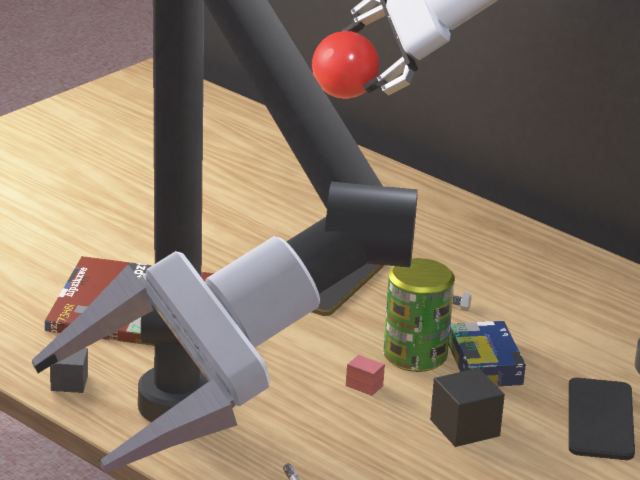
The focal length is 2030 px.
Would a 10 cm slot accommodate the can widthwise? yes
What is the maximum extent of the can? Measure in centimeters. 13 cm
Quick check: width of the block at 365,375? Measure in centimeters. 4 cm
Estimate how far from the lens the phone at 600,419 is. Measure in centimeters. 220 cm
Along the viewing direction, how far away is the cube at 467,407? Measure in centimeters. 214 cm
